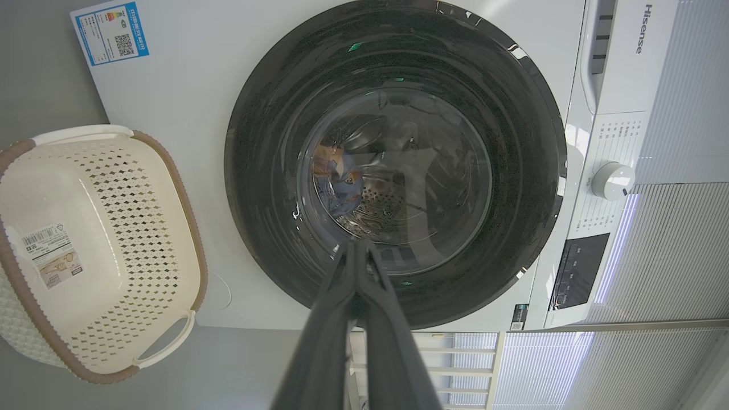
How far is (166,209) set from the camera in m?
0.422

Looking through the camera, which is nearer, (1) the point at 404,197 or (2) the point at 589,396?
(1) the point at 404,197

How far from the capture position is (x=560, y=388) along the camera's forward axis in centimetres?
132.2

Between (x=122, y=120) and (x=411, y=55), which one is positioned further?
(x=122, y=120)

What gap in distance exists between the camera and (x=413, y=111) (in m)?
0.391

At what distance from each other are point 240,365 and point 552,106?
915mm

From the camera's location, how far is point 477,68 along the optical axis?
320mm

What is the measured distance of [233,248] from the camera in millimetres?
480

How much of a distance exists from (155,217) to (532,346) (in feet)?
5.032

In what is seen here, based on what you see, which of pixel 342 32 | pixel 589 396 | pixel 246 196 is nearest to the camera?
pixel 342 32

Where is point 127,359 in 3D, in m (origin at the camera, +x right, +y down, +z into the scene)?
(-0.291, 0.200, 0.326)

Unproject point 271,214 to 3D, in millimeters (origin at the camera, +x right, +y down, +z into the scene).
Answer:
(-132, 25, 402)

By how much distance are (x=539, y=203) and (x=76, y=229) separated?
2.104 ft

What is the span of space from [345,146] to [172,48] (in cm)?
27.6

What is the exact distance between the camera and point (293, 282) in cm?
43.1

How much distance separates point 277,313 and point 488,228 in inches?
16.10

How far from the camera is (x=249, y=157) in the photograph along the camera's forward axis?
1.217 ft

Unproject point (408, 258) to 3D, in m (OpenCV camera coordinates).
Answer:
(0.076, 0.102, 0.464)

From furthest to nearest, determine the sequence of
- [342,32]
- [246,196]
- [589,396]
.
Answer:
[589,396] > [246,196] > [342,32]

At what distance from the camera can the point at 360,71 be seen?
0.343 m

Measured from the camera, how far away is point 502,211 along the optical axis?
0.387 meters

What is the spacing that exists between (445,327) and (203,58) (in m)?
0.568

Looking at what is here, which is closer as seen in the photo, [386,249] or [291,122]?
[291,122]
